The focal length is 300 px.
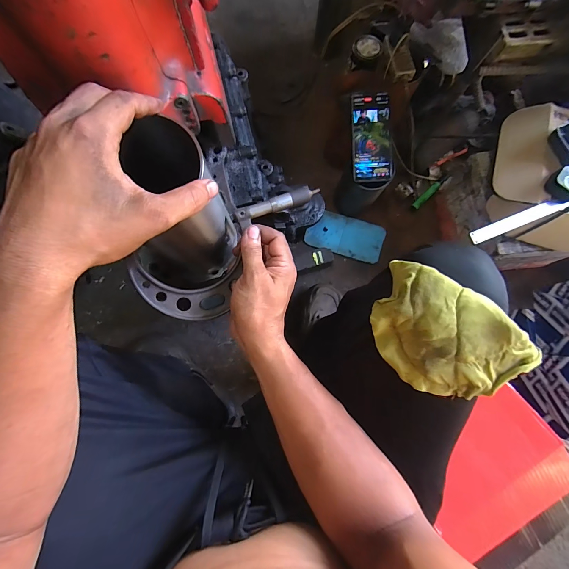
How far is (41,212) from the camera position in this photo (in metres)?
0.174

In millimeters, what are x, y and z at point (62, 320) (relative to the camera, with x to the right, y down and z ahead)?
(-149, 24, 203)

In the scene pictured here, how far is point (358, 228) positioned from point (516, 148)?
329 mm

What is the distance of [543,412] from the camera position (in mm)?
511

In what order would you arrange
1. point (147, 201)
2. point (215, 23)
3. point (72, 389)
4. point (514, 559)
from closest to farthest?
point (147, 201)
point (72, 389)
point (514, 559)
point (215, 23)

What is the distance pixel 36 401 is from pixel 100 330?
56.3cm

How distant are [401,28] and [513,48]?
24.1 cm

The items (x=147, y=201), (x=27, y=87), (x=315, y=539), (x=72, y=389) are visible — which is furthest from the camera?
(x=315, y=539)

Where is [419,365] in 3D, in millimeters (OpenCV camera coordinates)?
(127, 77, 285)

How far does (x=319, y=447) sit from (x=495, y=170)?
565mm

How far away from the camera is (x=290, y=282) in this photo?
1.057ft

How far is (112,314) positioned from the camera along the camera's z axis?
0.726m

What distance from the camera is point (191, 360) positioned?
68.2 cm

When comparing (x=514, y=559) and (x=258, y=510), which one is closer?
(x=258, y=510)

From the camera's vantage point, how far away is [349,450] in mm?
291

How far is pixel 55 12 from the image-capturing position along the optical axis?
0.649 feet

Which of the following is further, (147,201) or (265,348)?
(265,348)

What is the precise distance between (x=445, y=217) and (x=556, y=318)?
30.2 cm

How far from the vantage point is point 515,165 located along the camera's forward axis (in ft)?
1.757

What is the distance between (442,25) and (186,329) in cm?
91.6

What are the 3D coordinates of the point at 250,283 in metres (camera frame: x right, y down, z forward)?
(-0.033, -0.001, 0.295)

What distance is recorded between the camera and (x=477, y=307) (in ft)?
0.861

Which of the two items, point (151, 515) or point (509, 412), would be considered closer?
point (151, 515)
